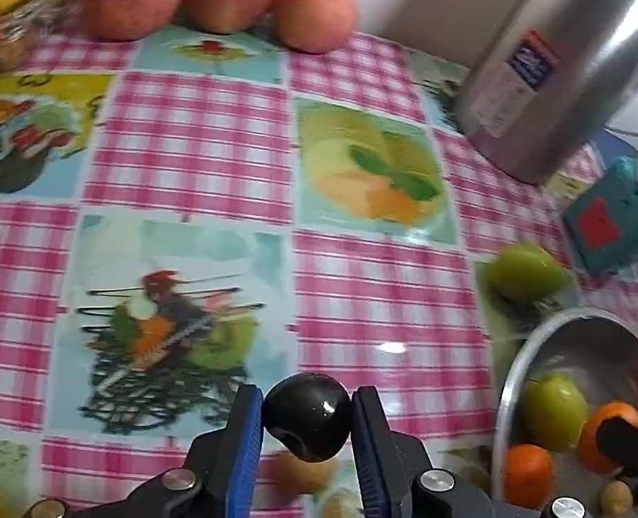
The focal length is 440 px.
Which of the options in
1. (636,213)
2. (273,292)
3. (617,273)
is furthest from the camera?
(617,273)

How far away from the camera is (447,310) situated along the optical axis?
0.264 metres

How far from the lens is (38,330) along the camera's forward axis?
18.1 cm

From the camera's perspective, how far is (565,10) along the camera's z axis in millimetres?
253

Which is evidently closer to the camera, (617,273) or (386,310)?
(386,310)

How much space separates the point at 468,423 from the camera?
0.756ft

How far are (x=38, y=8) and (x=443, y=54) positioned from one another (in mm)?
398

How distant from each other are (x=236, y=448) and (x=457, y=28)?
0.461 metres

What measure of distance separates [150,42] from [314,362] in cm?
28.1

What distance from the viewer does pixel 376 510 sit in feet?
0.255

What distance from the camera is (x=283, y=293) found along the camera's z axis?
0.234 meters

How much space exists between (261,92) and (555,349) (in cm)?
27.7

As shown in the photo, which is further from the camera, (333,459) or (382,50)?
(382,50)

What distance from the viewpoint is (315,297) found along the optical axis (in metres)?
0.239

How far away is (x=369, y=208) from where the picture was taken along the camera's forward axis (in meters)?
0.281

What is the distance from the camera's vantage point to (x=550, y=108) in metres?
0.303

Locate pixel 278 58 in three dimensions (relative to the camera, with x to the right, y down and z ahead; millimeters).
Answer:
(-33, -168, 338)

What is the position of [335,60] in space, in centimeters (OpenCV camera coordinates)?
(1.6, -17.8, 36.3)

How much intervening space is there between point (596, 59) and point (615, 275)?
209mm

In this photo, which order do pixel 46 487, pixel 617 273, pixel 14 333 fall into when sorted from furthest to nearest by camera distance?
1. pixel 617 273
2. pixel 14 333
3. pixel 46 487

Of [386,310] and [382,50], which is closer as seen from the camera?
[386,310]

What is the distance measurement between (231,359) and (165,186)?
108mm

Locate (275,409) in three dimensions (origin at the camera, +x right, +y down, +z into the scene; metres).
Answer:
(-0.012, 0.042, 0.117)
